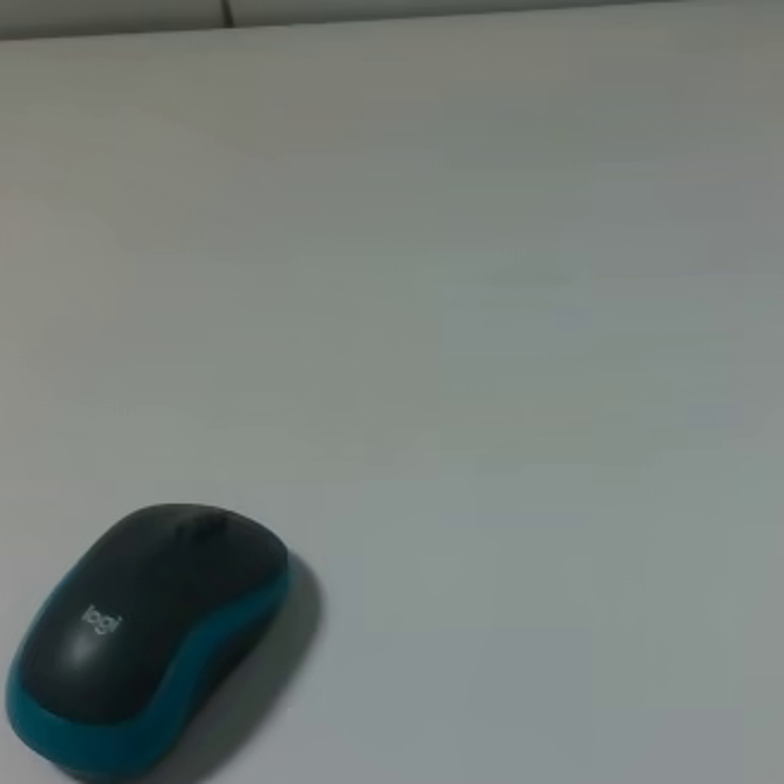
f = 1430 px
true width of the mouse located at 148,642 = 5.5 centimeters
